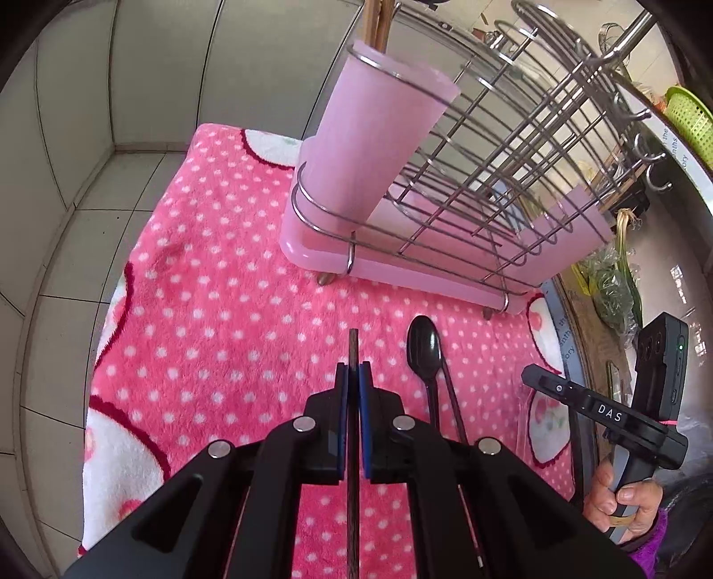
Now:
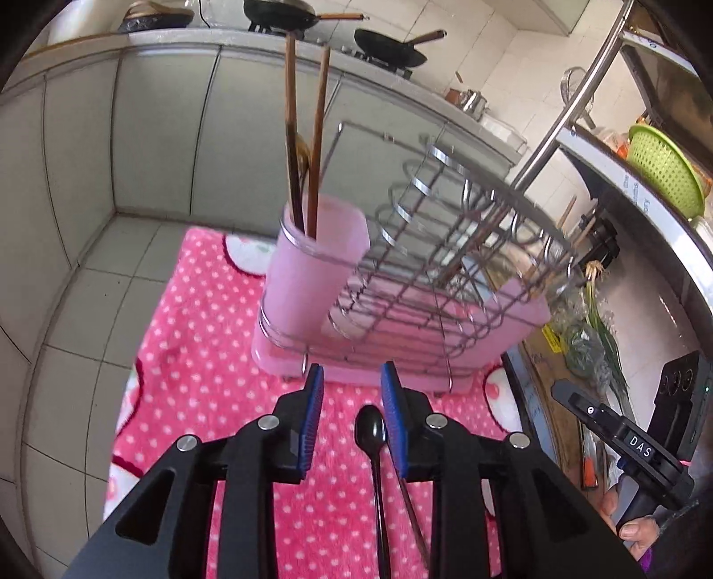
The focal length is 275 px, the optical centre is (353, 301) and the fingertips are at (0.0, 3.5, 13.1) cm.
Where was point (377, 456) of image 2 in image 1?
[434, 382]
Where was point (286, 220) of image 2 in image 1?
[361, 48]
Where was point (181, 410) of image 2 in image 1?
[182, 324]
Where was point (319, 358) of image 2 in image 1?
[367, 250]
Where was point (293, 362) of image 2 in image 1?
[334, 255]
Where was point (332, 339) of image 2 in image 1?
[382, 230]
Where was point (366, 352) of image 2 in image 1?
[418, 253]
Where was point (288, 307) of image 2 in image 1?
[343, 168]
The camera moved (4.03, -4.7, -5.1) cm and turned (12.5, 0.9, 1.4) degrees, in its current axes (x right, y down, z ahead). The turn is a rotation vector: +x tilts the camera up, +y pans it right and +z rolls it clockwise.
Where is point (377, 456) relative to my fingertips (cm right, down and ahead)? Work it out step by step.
In image 1: (434, 382)
Lens distortion: large, but it mostly cancels out here
Corrected for the turn = (434, 382) rotated by (-12.5, -0.9, -1.4) degrees = (440, 450)
Parallax in x = 440 - 377 = 63 px
Pixels from centre = 440 - 353 = 87 px
Depth = (focal length · move right - pixels from centre · move ahead) / parallax = (275 · 4.03 - 87 · (-5.1)) / 63 = (1108.25 - (-443.7)) / 63 = 1551.95 / 63 = 24.6 cm
Right of the camera ≈ 2.4 cm
Down from the camera ≈ 15.7 cm
From the fingertips = (right, down, depth) - fingertips = (2.4, 15.7, 24.6) - (0.0, 3.5, 13.1) = (2.4, 12.2, 11.5) cm
Between the fingers? no
